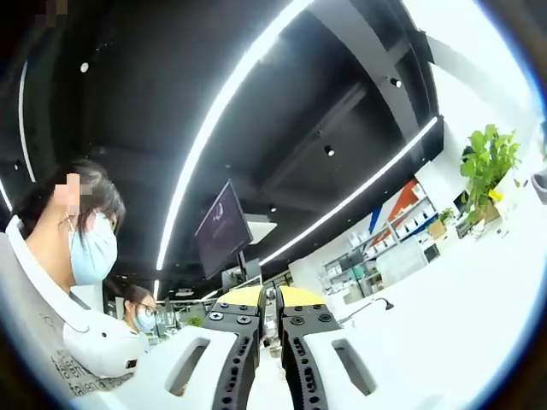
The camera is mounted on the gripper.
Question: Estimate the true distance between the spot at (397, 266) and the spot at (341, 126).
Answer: 235.3 cm.

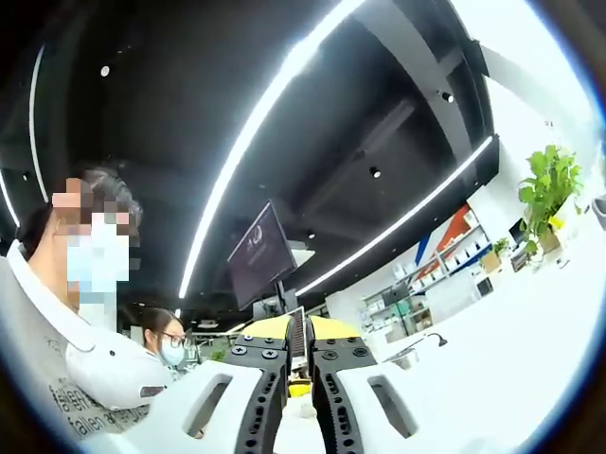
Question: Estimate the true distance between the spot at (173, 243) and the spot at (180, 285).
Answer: 129.6 cm.

